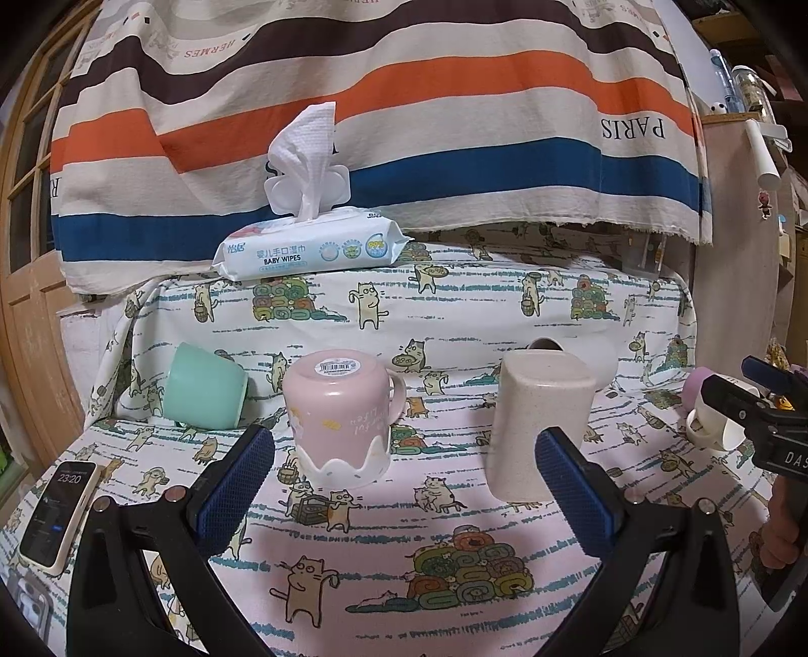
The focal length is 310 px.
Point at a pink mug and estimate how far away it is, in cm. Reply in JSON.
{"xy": [344, 415], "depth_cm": 20.3}
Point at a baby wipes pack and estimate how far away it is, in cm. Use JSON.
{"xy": [308, 248], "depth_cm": 30.3}
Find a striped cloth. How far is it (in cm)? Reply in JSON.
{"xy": [404, 116], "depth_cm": 32.6}
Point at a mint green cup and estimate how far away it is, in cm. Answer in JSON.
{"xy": [205, 387], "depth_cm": 27.4}
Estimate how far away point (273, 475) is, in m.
0.230
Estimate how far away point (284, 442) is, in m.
0.276
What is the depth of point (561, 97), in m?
0.265
